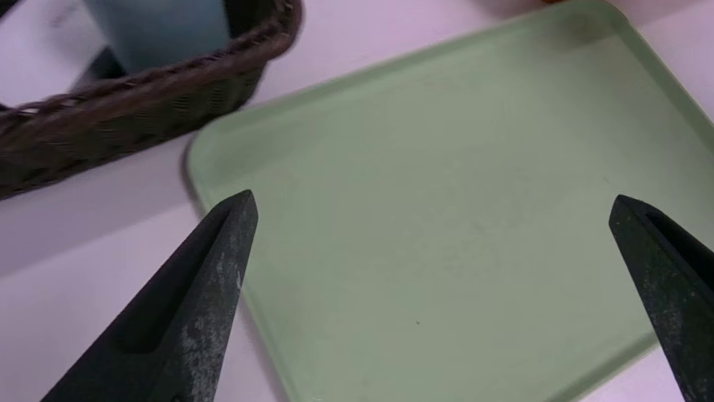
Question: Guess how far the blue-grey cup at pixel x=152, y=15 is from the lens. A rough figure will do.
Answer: 10 inches

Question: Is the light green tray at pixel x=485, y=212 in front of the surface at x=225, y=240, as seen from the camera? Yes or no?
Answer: no

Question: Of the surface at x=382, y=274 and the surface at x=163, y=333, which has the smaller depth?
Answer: the surface at x=163, y=333

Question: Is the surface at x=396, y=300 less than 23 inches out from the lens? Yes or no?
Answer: yes

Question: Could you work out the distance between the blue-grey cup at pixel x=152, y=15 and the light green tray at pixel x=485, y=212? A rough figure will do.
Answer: 9 inches

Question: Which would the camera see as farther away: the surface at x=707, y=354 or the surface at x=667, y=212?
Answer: the surface at x=667, y=212

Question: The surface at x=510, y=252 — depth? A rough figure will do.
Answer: 13 inches

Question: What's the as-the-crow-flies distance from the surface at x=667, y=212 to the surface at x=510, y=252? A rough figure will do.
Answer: 5 inches

